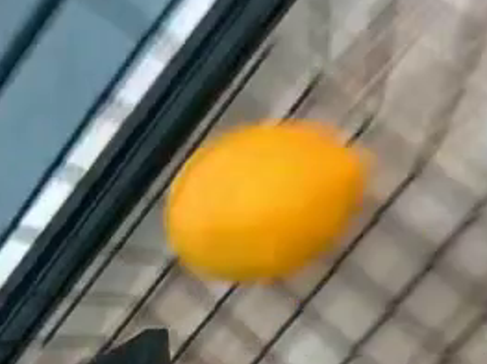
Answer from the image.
### Edge to edge, how wide is the orange fruit near x=267, y=187 (mm)? Reply in plain English.
Measured across, the orange fruit near x=267, y=187 comes to 69 mm.

